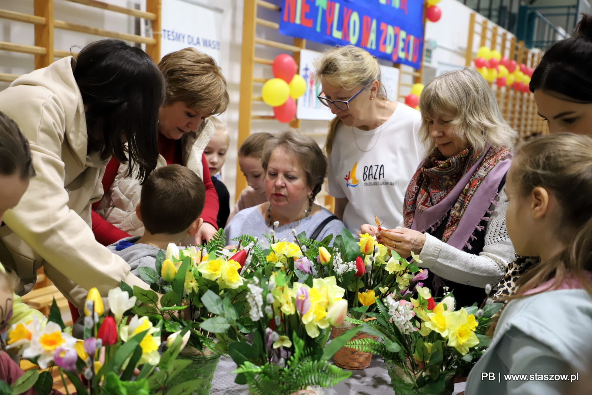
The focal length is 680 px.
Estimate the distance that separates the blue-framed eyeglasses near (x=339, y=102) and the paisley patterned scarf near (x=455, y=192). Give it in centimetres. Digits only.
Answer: 51
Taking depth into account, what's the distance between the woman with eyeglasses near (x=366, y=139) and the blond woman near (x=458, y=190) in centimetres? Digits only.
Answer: 48
